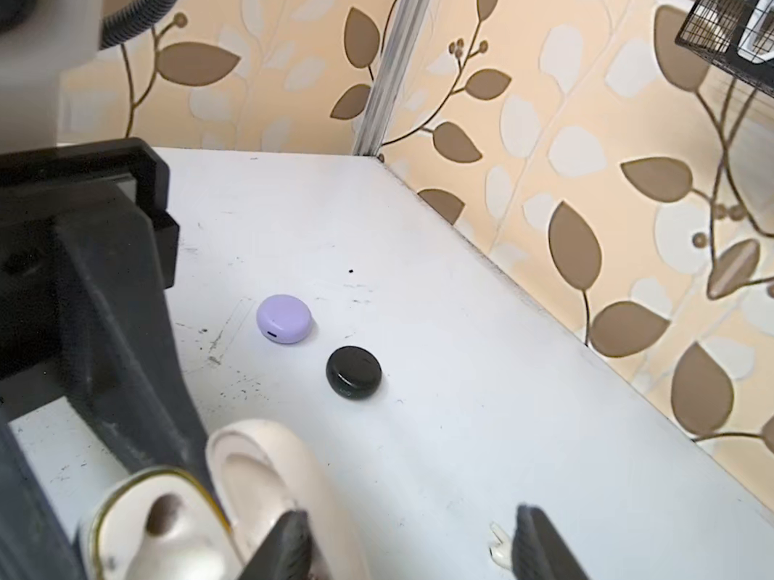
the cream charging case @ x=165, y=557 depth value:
0.091 meters.
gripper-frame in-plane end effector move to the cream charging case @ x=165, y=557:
Left 0.045 meters / down 0.000 meters.
